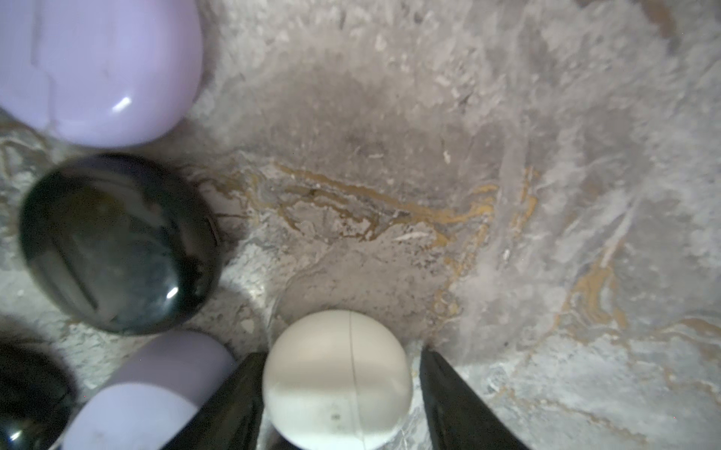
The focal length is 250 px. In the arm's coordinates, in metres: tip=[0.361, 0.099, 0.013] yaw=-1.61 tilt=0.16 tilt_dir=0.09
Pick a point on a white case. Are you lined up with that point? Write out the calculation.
White case: at (338, 385)
Going straight down, the gripper lands at: (347, 365)
Error right in the image ~ -0.003 m
Error up in the image ~ 0.013 m, ignoring height (the point only appears below the landing spot because of the viewpoint)
Image right, in the arm's axes = (cos(yaw), sin(yaw)) = (cos(-1.61), sin(-1.61)) = (-0.039, -0.999)
Image up, in the arm's axes = (-sin(yaw), cos(yaw)) = (0.999, -0.039)
Move = error right * image right + error up * image up = -0.003 * (-0.039, -0.999) + 0.013 * (0.999, -0.039) = (0.013, 0.002) m
New position = tip + move = (0.361, 0.099) + (0.013, 0.002) = (0.374, 0.101) m
Distance to move = sqrt(0.013**2 + 0.002**2) = 0.013 m
Lined up (within 0.02 m)? 0.013 < 0.02, so yes
